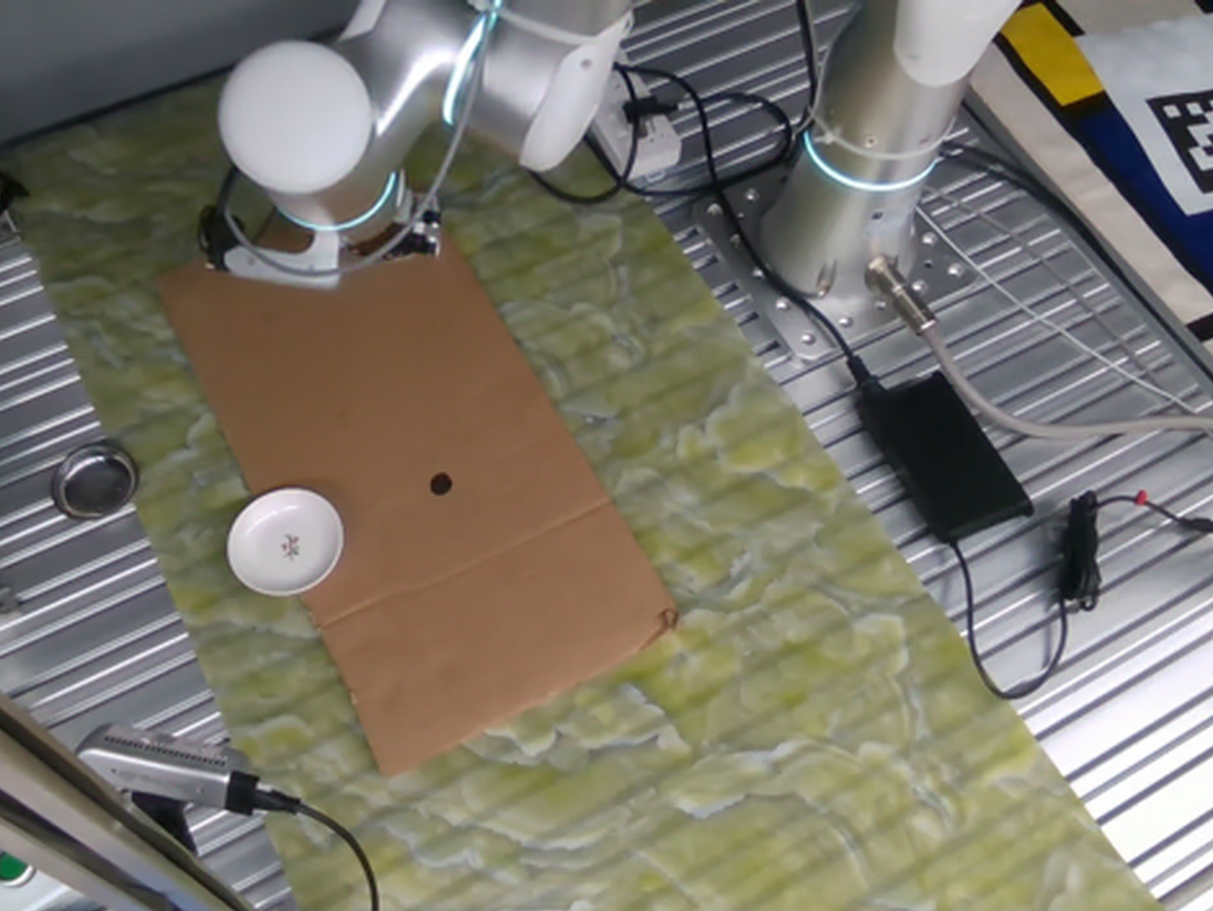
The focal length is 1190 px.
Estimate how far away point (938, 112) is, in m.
1.02
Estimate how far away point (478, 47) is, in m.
0.79
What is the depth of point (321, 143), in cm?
73.6
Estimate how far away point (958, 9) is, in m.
0.90
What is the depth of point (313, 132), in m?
0.73
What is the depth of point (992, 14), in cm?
92.6
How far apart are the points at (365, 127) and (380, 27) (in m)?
0.08
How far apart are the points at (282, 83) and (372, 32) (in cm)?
8.1
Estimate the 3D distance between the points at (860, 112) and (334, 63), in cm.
49.4
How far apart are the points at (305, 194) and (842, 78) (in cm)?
50.9
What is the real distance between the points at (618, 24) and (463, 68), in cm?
10.6
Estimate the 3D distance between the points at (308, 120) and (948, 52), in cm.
52.5
